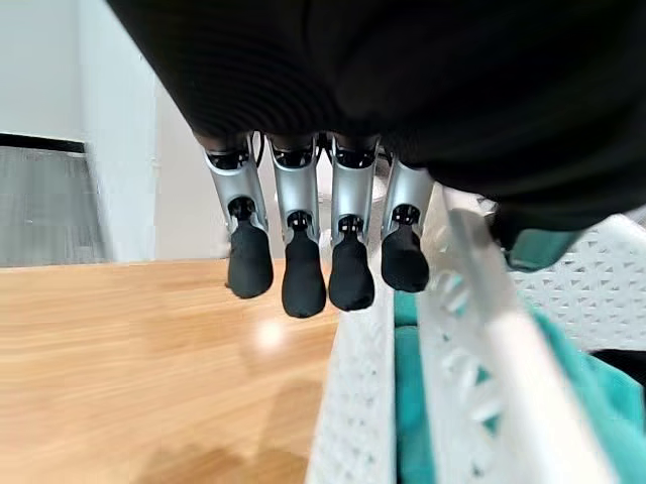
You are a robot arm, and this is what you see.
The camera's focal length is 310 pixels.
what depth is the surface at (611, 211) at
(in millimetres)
It's about 72 mm away.

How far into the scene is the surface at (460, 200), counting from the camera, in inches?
5.1 in, roughly.

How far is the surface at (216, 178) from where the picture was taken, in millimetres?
110 mm, roughly.

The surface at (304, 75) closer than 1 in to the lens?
No

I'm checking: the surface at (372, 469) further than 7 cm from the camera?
Yes

